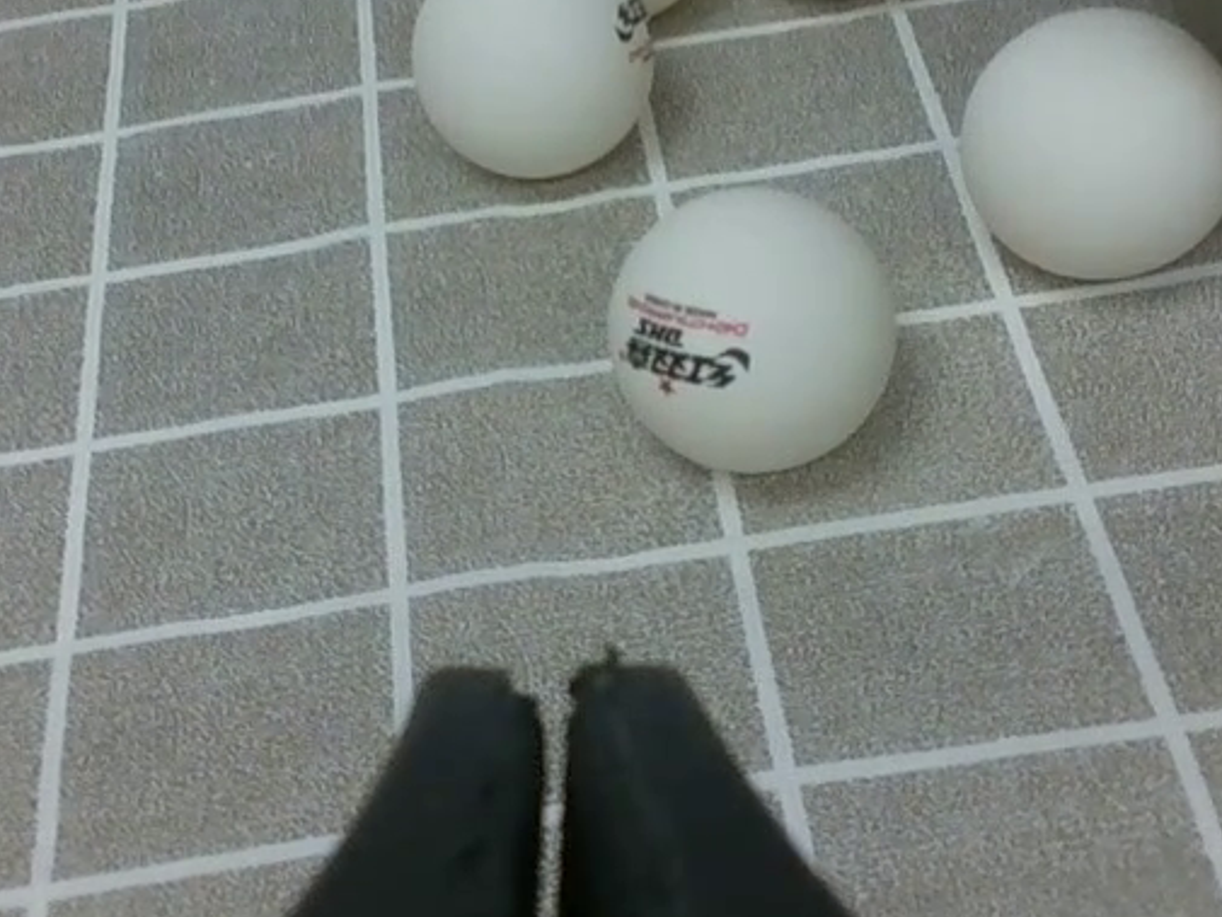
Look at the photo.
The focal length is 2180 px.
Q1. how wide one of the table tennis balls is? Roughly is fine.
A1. 41 mm

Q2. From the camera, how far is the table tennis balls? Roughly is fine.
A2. 296 mm

